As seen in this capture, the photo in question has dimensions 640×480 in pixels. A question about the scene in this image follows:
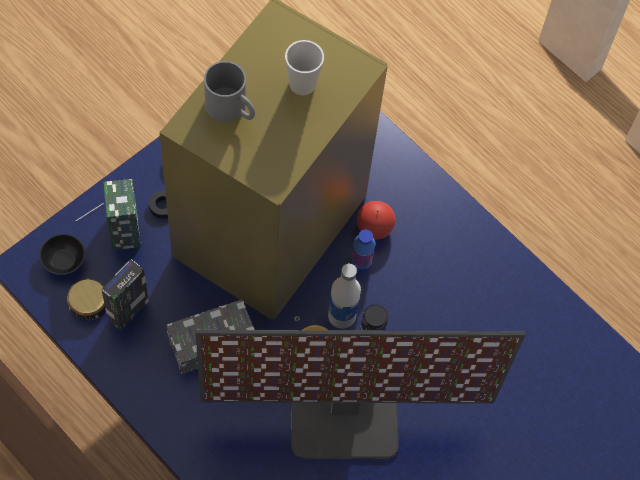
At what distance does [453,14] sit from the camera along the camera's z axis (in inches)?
171.55

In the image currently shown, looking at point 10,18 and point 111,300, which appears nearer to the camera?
point 111,300

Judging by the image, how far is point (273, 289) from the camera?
295.0 centimetres

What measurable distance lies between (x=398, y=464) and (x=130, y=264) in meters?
0.68

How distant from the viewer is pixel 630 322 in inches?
155.33

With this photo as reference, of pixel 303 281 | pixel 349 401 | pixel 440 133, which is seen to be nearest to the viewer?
pixel 349 401

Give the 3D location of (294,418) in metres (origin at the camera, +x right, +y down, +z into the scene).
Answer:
(-0.052, 0.367, 2.992)

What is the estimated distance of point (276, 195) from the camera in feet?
8.60

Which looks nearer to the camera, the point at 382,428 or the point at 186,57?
the point at 382,428

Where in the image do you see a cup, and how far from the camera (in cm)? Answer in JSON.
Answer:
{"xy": [303, 66], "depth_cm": 271.7}

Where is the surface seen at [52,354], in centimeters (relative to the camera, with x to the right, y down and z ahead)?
(-70.4, 30.1, 382.5)

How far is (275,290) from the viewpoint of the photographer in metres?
2.96

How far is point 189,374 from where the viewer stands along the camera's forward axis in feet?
9.95

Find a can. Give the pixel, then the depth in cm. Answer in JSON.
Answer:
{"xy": [86, 299], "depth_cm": 305.7}

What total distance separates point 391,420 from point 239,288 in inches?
16.58

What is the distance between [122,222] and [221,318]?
0.948ft

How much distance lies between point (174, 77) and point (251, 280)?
1.38m

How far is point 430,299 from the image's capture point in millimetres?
3134

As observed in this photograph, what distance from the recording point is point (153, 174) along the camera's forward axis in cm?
323.4
